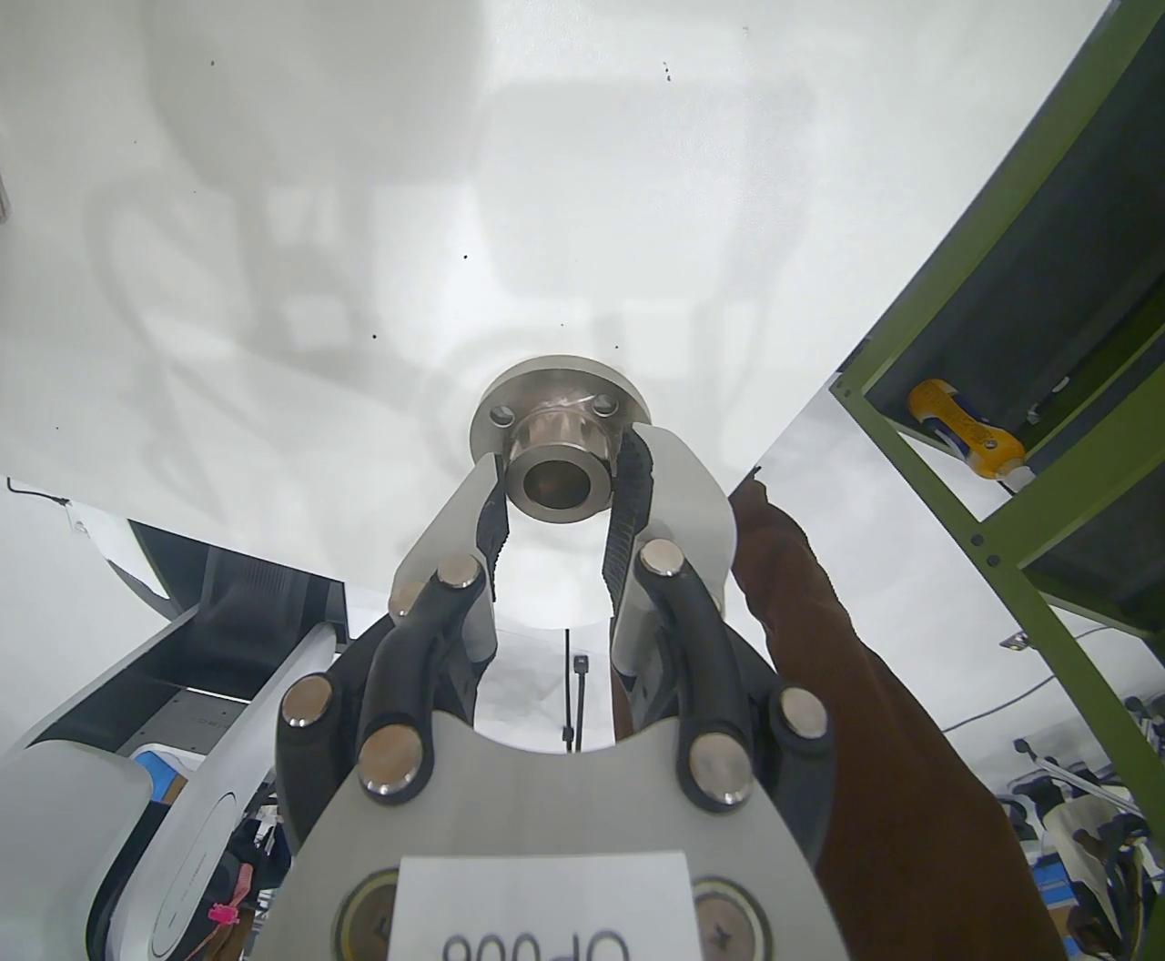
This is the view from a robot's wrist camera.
**Question:** If a point cloud filter discards everything beyond a cutoff distance, which of the round metal flange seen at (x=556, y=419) or the bottle seen at (x=936, y=405) could survive while the other is cut?
**Answer:** The round metal flange.

**Question:** A bar sliding in from the right side of the image would reach which one last, the bottle seen at (x=936, y=405) or the round metal flange?
**Answer:** The round metal flange.

**Question:** When painting this scene from back to front, would the round metal flange be painted before the bottle seen at (x=936, y=405)?
**Answer:** No.

**Question:** Scanning the image from left to right, is the round metal flange passed before the bottle seen at (x=936, y=405)?
**Answer:** Yes.

